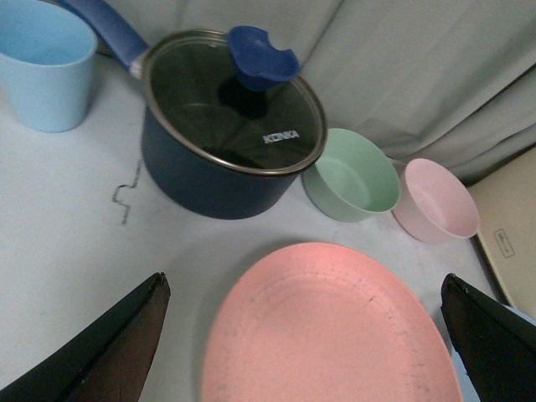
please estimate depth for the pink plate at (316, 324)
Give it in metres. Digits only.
0.292

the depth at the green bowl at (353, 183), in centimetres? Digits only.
42.5

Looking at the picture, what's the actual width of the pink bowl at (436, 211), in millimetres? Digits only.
110

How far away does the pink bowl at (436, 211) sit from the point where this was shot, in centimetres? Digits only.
47.0

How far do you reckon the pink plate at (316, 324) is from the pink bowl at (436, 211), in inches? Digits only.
11.1

